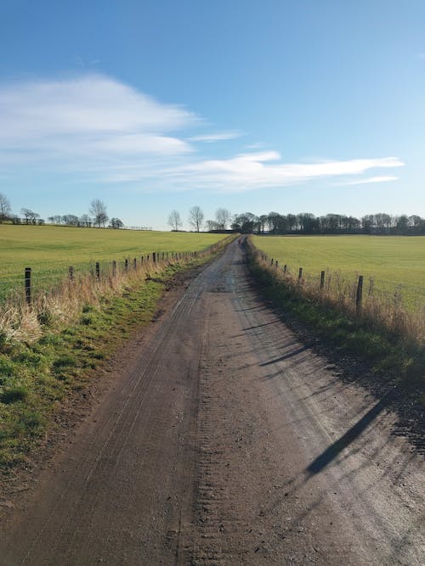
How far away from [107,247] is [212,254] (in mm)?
16735

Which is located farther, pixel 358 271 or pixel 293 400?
pixel 358 271

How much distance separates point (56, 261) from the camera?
3788 centimetres

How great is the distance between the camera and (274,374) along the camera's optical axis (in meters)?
8.39

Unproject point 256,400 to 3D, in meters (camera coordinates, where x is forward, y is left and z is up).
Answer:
(6.98, -0.73, -1.95)

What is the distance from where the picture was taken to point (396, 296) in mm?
11320

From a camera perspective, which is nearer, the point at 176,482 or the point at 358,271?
the point at 176,482

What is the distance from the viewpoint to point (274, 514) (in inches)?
158

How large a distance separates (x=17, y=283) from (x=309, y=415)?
17402 mm

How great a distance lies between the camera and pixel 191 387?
7.54 meters

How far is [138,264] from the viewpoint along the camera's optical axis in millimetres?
25969

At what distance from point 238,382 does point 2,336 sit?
4.97m

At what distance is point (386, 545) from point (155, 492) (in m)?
2.22

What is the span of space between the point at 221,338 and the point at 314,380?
12.4ft

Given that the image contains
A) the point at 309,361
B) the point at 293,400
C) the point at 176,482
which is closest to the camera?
the point at 176,482

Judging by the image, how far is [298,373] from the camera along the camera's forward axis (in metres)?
8.50

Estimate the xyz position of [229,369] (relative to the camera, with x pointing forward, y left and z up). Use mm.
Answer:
(8641, -342, -1786)

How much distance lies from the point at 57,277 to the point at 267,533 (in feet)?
65.2

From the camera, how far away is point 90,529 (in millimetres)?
3805

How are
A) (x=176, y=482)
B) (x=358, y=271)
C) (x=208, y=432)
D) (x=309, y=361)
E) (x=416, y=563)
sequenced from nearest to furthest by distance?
(x=416, y=563) → (x=176, y=482) → (x=208, y=432) → (x=309, y=361) → (x=358, y=271)

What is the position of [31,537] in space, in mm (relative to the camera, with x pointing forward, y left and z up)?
(3705, 1596, -2253)

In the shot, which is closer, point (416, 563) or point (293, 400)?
point (416, 563)

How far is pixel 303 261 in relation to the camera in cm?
4747
